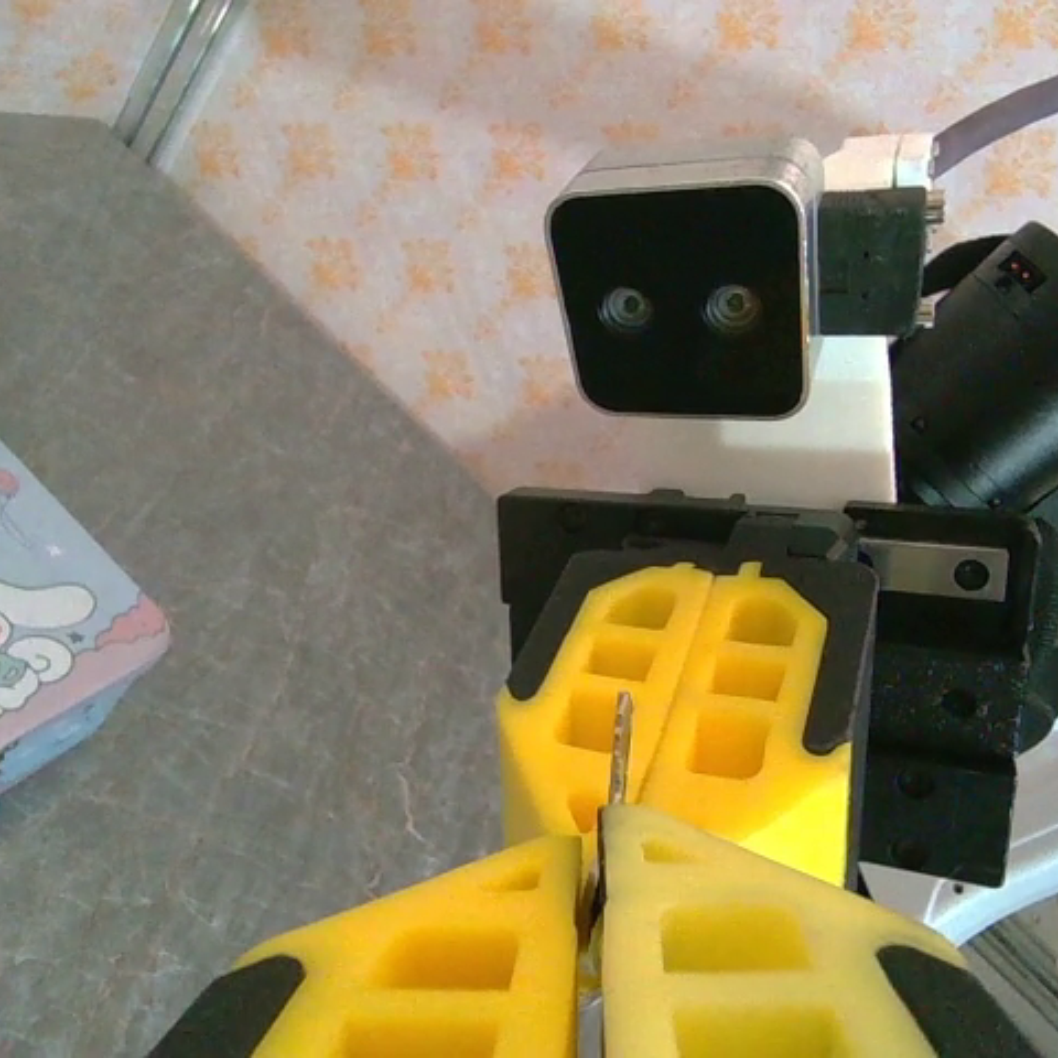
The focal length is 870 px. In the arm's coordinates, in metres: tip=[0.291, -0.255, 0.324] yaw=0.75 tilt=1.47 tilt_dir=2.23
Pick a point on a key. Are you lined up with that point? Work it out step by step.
Key: pixel (618, 761)
Where the gripper would land if lowered vertically: below the picture
Offset right in the picture ~ 0.004 m
Offset up in the picture ~ 0.015 m
Picture right, in the arm's axes = (cos(yaw), sin(yaw)) = (cos(0.75), sin(0.75)) = (0.732, 0.682)
Picture up, in the arm's axes = (-sin(yaw), cos(yaw)) = (-0.682, 0.732)
Move = offset right * picture right + offset up * picture up = 0.004 * (0.732, 0.682) + 0.015 * (-0.682, 0.732) = (-0.007, 0.014) m
Target = tip + move = (0.291, -0.255) + (-0.007, 0.014) = (0.284, -0.241) m
Length of the move = sqrt((-0.007)**2 + 0.014**2) = 0.016 m
Lined up (within 0.02 m)? 0.016 < 0.02, so yes
